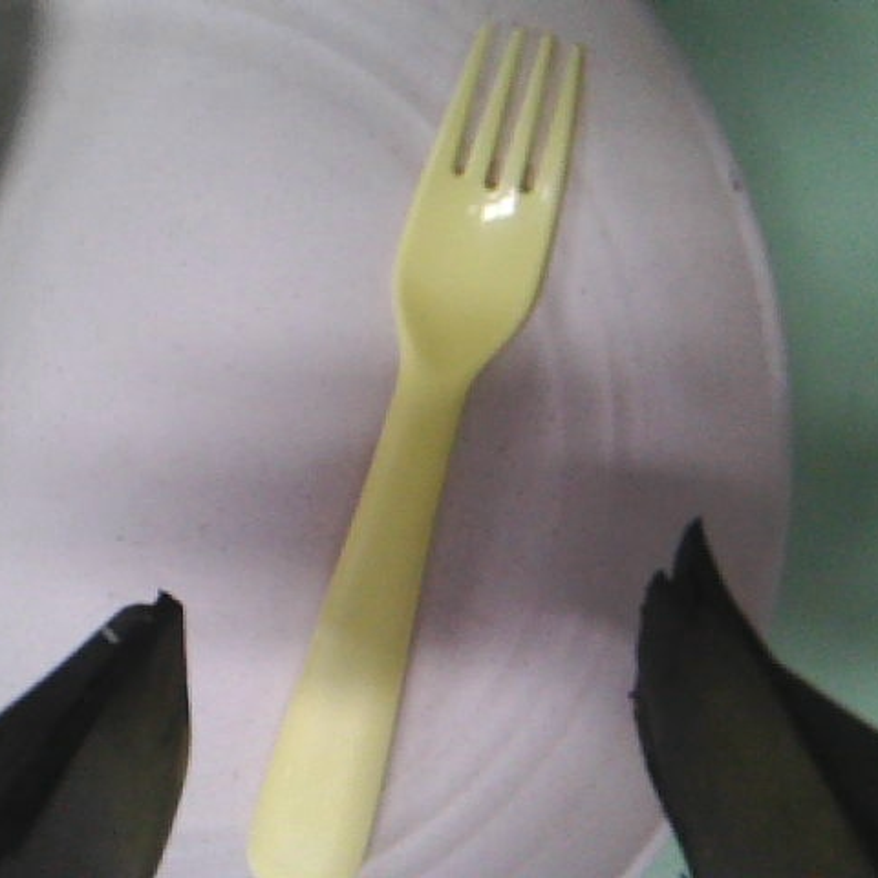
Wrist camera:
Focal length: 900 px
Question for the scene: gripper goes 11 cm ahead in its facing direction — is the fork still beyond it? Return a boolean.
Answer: False
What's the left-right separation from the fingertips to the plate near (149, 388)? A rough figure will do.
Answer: Lining my fingers up with the plate near (149, 388) takes a sideways move of 5 cm to the left.
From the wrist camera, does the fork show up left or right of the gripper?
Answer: The fork lies to the gripper's right.
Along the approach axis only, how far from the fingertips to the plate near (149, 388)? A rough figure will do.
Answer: The fingertips would draw level with the plate near (149, 388) after a forward move of 6 cm.
